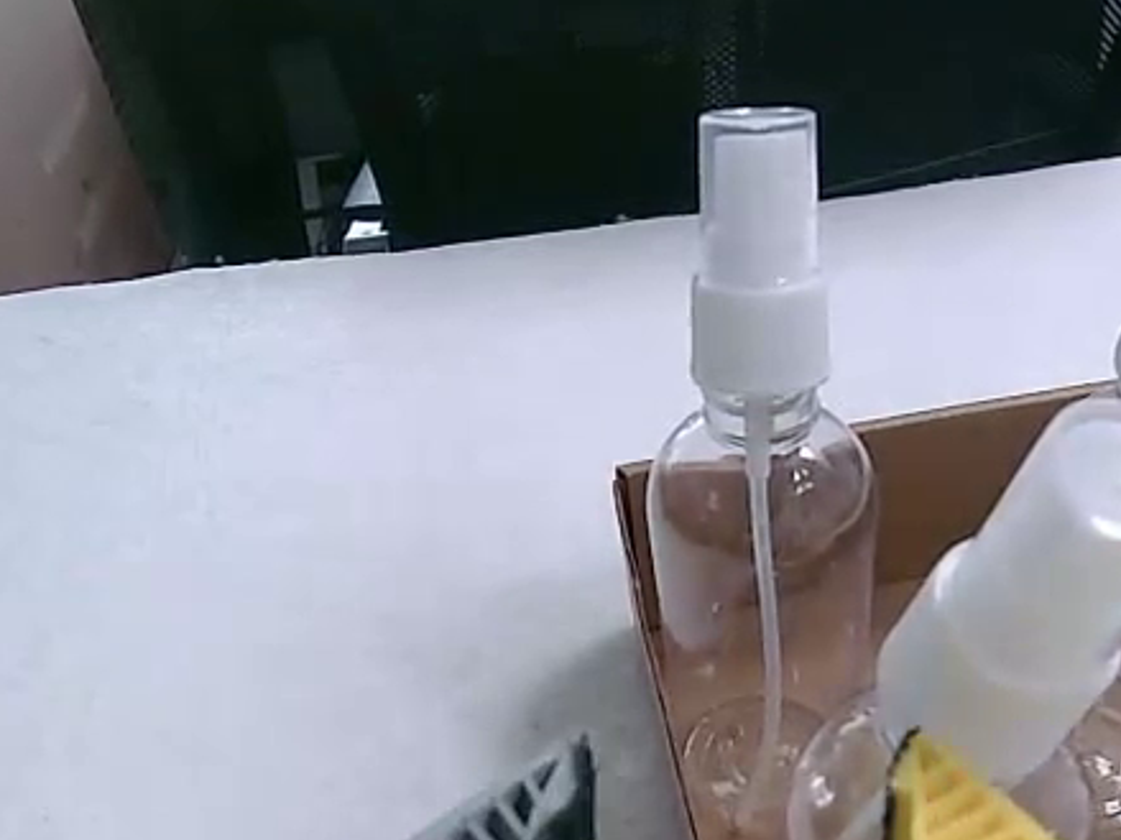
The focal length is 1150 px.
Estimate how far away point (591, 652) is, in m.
0.309
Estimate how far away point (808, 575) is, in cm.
21.5
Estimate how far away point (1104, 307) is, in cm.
42.2
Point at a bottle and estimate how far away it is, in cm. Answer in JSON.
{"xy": [764, 481], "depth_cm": 20.5}
